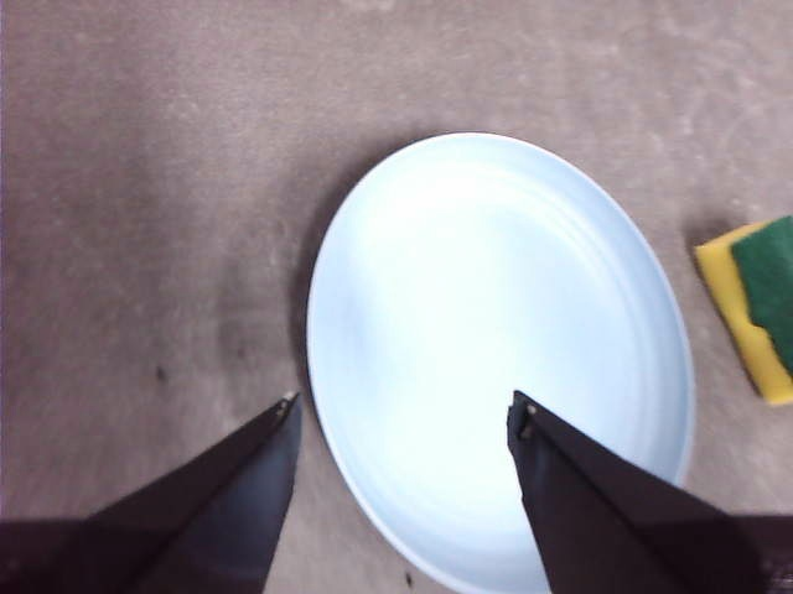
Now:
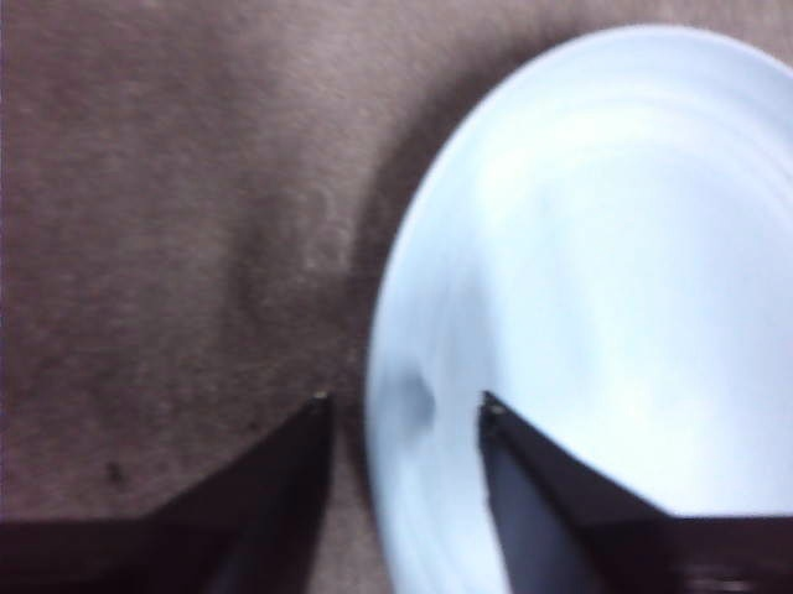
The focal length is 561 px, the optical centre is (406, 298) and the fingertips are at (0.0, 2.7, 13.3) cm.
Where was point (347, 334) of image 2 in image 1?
[296, 302]
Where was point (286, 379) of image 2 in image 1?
[260, 325]
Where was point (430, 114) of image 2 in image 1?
[345, 180]
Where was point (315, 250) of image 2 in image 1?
[277, 254]
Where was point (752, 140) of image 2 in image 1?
[548, 202]
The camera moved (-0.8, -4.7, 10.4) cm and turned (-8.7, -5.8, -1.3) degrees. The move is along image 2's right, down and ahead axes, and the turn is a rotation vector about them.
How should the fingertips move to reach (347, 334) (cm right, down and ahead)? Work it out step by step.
In image 1: (296, 302)
Lens distortion: small
Without the rotation = (296, 302) rotated by (8.7, 5.8, 1.3) degrees = (354, 215)
Parallax in y = 215 - 334 = -119 px
Pixels from centre = 215 - 298 = -83 px
Depth = (focal length × move down - pixels from centre × move ahead) / parallax = (561 × (-4.7) - (-83) × 10.4) / (-119) = (-2636.7 - (-863.2)) / (-119) = -1773.5 / (-119) = 14.9 cm
Right of the camera = (x - centre x) × depth / focal length = (347 - 406) × 14.9 / 561 = -1.6 cm
Down from the camera = (y - centre y) × depth / focal length = (334 - 298) × 14.9 / 561 = 1.0 cm
From the fingertips = (right, down, depth) - fingertips = (-1.6, 1.0, 14.9) - (0.0, 2.7, 13.3) = (-1.6, -1.7, 1.6) cm
If I closed now, would that point be between the fingertips? no
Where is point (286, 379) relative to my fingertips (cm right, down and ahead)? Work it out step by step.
In image 1: (260, 325)
Lens distortion: small
Without the rotation = (260, 325) rotated by (8.7, 5.8, 1.3) degrees = (319, 237)
Parallax in y = 237 - 379 = -142 px
Pixels from centre = 237 - 298 = -61 px
Depth = (focal length × move down - pixels from centre × move ahead) / parallax = (561 × (-4.7) - (-61) × 10.4) / (-142) = (-2636.7 - (-634.4)) / (-142) = -2002.3 / (-142) = 14.1 cm
Right of the camera = (x - centre x) × depth / focal length = (286 - 406) × 14.1 / 561 = -3.0 cm
Down from the camera = (y - centre y) × depth / focal length = (379 - 298) × 14.1 / 561 = 2.0 cm
From the fingertips = (right, down, depth) - fingertips = (-3.0, 2.0, 14.1) - (0.0, 2.7, 13.3) = (-3.0, -0.7, 0.8) cm
If I closed now, would that point be between the fingertips? maybe
